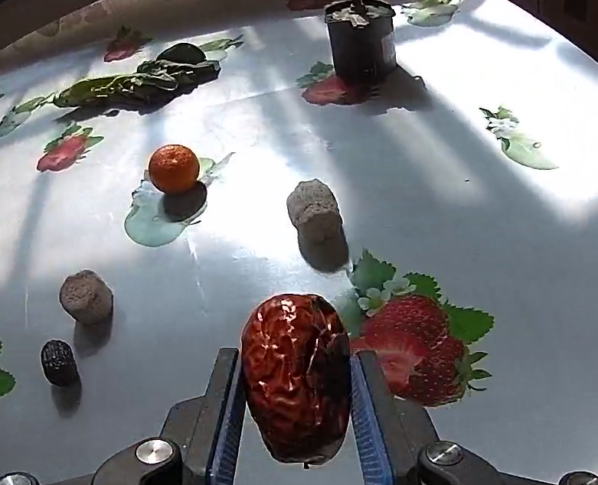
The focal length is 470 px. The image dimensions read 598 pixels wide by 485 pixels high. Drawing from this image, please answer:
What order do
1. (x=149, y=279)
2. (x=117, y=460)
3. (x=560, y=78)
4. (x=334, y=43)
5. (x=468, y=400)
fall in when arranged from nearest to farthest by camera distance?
(x=117, y=460) → (x=468, y=400) → (x=149, y=279) → (x=560, y=78) → (x=334, y=43)

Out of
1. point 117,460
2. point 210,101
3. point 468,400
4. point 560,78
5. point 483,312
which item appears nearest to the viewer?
point 117,460

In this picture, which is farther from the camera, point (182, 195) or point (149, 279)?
point (182, 195)

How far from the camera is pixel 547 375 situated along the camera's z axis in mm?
180

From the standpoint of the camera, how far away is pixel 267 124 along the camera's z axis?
36.4cm

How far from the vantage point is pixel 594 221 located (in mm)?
228

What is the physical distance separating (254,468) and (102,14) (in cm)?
66.3

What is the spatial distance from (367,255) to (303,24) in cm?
37.1

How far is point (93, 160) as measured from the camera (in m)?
0.380

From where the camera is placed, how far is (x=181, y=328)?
23.9 cm

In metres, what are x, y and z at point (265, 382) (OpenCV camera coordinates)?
(-0.008, 0.033, 0.106)

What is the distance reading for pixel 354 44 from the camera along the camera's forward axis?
14.36 inches

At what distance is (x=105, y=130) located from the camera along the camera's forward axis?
0.418m

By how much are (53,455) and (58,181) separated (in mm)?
253

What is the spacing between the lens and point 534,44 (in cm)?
33.0

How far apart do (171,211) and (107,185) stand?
78mm

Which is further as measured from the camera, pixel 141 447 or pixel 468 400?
pixel 468 400

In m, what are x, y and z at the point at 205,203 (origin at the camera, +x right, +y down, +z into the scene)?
(-0.062, -0.026, 0.308)

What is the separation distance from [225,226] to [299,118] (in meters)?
0.124

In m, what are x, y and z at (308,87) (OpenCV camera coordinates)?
(0.008, -0.135, 0.394)

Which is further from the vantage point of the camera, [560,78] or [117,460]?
[560,78]

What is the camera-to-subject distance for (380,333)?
21.5 centimetres

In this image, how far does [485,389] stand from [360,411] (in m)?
0.110
